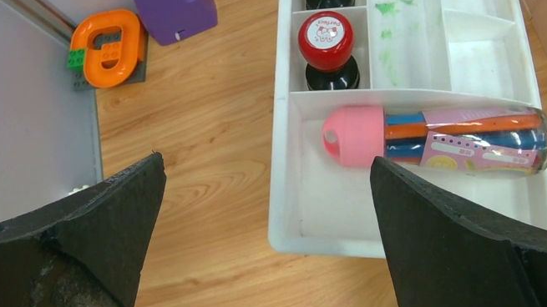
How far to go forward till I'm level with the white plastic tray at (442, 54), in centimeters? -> 11.8 cm ahead.
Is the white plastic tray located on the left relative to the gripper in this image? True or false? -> false
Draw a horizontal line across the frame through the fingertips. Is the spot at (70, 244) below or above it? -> In the frame, the spot at (70, 244) is below the fingertips.
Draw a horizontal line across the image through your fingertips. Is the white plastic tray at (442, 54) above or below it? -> The white plastic tray at (442, 54) appears above the fingertips in the image.
